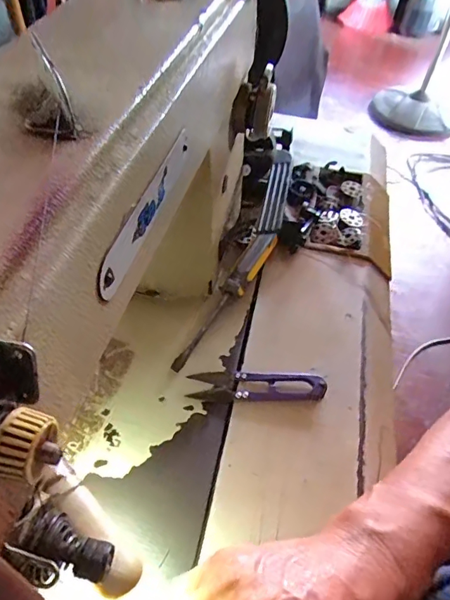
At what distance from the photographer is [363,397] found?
351 mm

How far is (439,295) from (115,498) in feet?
4.88

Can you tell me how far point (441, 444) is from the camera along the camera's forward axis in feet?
0.97

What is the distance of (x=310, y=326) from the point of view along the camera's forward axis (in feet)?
1.29

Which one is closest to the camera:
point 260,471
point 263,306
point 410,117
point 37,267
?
point 37,267

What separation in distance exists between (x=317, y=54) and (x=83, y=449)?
4.771 ft

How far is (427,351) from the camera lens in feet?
4.42

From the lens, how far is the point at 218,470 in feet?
1.01

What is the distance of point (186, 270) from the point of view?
0.39 m

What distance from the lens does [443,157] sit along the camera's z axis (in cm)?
209.0

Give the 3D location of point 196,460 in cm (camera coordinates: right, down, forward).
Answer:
(-1.9, 10.7, 31.1)

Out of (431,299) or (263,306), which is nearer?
(263,306)

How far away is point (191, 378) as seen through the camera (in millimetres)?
349

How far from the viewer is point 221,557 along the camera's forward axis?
0.24m

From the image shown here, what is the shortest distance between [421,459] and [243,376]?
0.433 feet

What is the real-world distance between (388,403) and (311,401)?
6.2 centimetres

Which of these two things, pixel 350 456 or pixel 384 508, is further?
pixel 350 456

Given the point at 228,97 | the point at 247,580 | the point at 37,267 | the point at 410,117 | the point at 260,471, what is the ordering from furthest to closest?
the point at 410,117, the point at 228,97, the point at 260,471, the point at 247,580, the point at 37,267

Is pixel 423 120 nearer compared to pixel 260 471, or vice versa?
pixel 260 471

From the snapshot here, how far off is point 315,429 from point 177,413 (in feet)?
0.32

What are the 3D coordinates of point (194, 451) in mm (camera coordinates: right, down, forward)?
(-20, 102, 316)

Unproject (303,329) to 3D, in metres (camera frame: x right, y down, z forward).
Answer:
(0.066, 0.024, 0.388)
